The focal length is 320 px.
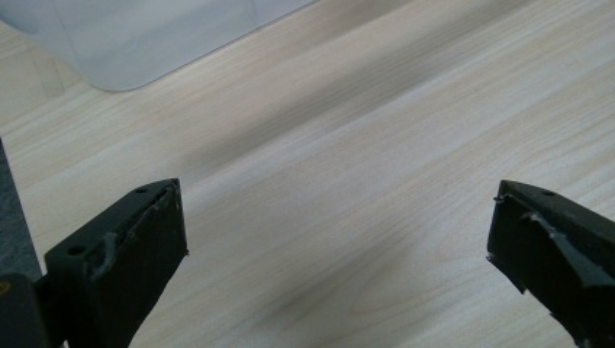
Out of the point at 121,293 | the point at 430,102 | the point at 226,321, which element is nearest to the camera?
the point at 121,293

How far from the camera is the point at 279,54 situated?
16.3 centimetres

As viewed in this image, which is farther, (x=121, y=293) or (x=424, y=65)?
(x=424, y=65)

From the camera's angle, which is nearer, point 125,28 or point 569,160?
point 569,160

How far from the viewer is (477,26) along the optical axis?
0.164 m

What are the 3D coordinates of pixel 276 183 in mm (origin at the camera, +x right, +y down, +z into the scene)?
(-15, 4, 146)

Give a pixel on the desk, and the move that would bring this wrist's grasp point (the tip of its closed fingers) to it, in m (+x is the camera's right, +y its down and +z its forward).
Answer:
[363, 145], offset (0.017, -0.021, 0.036)

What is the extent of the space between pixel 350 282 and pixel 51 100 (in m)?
0.173

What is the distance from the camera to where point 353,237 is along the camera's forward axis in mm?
140

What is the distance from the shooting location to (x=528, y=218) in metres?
0.074

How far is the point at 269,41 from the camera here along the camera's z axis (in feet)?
0.541

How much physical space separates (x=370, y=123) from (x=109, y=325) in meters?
0.126

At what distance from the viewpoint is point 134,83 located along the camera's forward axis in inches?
6.34

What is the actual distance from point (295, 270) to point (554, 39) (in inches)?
6.87

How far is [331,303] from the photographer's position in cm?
13.3

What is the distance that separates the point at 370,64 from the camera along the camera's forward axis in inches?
6.30

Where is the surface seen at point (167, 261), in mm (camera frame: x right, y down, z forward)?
(-37, 23, 83)

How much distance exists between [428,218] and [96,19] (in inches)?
7.96
